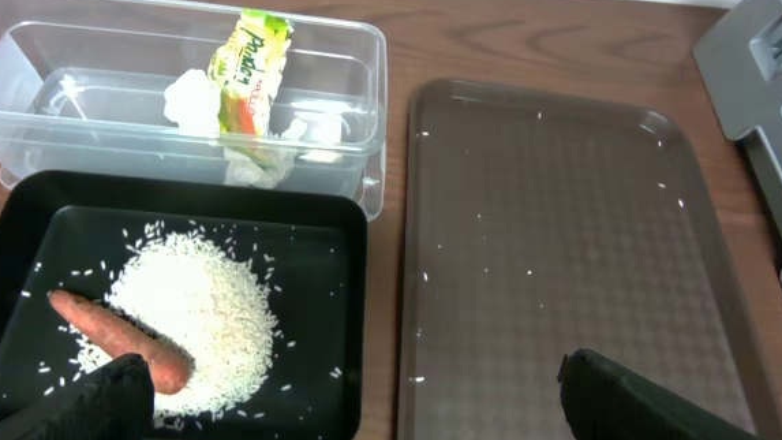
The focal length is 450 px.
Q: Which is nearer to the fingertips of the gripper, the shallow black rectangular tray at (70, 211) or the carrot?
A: carrot
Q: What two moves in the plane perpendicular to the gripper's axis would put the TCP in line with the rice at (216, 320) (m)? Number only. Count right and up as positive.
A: -0.105, -0.148
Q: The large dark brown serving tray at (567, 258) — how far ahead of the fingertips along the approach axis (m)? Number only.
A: 0.273
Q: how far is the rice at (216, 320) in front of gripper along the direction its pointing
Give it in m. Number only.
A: 0.200
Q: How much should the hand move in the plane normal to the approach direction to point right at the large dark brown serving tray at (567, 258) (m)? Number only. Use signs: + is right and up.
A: 0.193, -0.137
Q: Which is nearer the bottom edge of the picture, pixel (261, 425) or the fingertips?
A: pixel (261, 425)
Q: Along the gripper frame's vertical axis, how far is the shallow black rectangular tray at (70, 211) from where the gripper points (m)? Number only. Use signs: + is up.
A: -0.086
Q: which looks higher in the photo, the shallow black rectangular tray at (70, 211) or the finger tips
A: the shallow black rectangular tray at (70, 211)
